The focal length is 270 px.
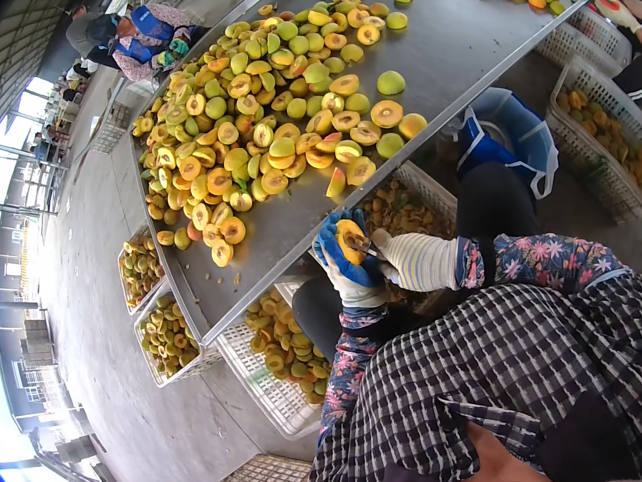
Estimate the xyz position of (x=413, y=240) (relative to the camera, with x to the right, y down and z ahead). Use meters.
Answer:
(0.126, -0.001, 0.351)

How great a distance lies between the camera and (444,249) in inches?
12.80

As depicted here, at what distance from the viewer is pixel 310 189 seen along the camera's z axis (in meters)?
0.617

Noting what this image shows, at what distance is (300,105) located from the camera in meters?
0.604

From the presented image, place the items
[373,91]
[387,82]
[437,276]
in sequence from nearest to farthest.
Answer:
[437,276] < [387,82] < [373,91]

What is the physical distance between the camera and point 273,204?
64.3 centimetres

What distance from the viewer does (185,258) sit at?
2.504 ft

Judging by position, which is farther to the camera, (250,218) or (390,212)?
(390,212)

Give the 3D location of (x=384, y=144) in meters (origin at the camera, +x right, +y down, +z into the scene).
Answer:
(0.127, -0.198, 0.511)

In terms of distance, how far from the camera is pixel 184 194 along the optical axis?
2.417 feet

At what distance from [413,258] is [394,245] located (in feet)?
0.111

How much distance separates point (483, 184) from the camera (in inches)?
15.10

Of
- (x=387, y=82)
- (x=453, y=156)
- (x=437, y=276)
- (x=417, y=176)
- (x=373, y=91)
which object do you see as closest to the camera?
(x=437, y=276)

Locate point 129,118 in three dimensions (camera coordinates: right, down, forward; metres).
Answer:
(-2.112, -1.331, 2.140)

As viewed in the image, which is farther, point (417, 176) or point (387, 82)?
point (417, 176)

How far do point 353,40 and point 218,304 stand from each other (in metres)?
0.826

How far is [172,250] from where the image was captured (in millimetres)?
784

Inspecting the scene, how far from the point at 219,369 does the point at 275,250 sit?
37.29 inches

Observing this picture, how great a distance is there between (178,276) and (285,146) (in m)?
0.502

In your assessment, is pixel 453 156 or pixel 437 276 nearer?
pixel 437 276

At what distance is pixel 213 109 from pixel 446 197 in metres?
0.663

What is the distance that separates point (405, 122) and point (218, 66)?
0.552m

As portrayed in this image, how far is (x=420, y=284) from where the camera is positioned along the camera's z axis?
1.097ft
